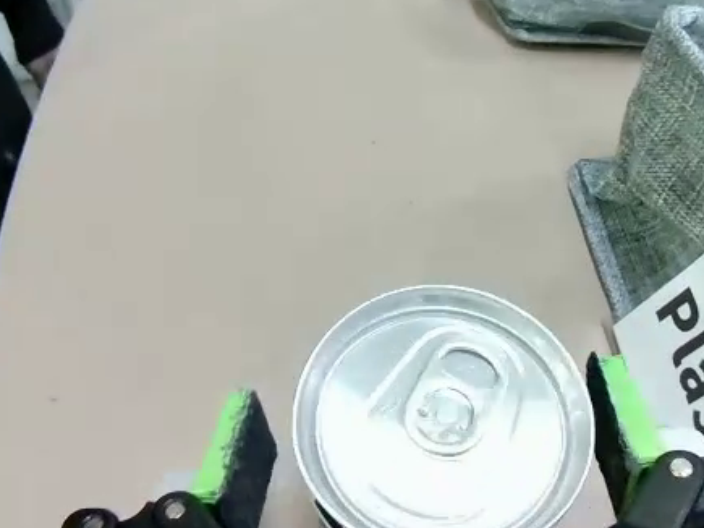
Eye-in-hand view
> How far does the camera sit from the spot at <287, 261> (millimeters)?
~266 mm
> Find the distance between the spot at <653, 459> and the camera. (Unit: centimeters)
~9.4 cm
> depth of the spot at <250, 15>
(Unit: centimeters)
~37.0 cm
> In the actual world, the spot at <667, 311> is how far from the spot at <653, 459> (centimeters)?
~14.0 cm
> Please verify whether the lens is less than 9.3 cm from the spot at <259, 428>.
no
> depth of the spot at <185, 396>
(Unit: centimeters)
~23.1 cm
